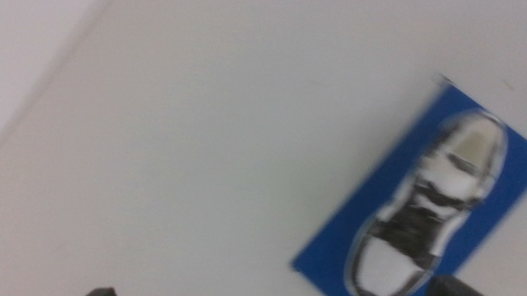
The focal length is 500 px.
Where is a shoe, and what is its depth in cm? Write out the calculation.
Location: (421, 209)
Endpoints: (399, 186), (455, 231)
Apparent size = sqrt((455 - 399)^2 + (231 - 186)^2) = 72 px
True size: about 4.7 cm
Distance = focal length * true size / apparent size = 500 * 4.7 / 72 = 32.6 cm
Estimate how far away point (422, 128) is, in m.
0.398
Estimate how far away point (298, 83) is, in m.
0.427
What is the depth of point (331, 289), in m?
0.394
